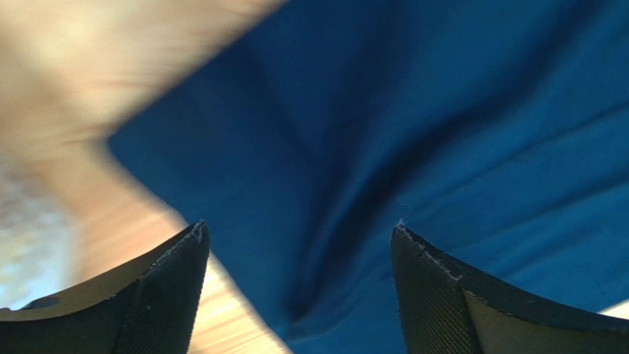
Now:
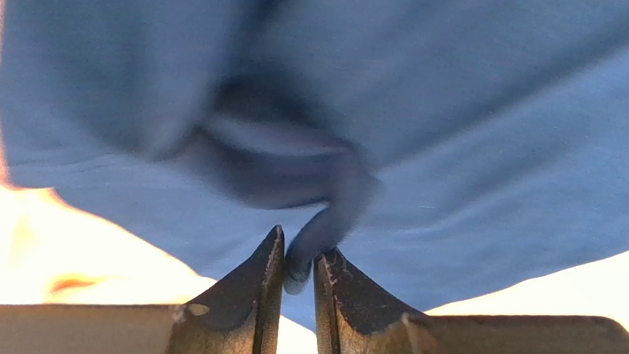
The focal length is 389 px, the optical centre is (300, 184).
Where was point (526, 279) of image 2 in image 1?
hidden
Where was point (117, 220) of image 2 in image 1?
hidden
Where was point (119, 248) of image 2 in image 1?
hidden
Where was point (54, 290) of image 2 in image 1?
hidden
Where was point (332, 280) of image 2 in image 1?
on the gripper
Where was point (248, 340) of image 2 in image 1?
on the gripper
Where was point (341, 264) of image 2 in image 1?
on the gripper
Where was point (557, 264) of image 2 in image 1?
hidden
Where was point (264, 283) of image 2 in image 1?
on the gripper
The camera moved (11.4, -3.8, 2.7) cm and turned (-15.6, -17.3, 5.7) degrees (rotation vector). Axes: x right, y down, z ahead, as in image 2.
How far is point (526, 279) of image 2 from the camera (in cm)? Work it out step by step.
In image 1: hidden, so can't triangulate
Depth by eye ≈ 22.1 cm
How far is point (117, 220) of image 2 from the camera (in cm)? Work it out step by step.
In image 1: hidden, so can't triangulate
Depth by eye ≈ 22.8 cm
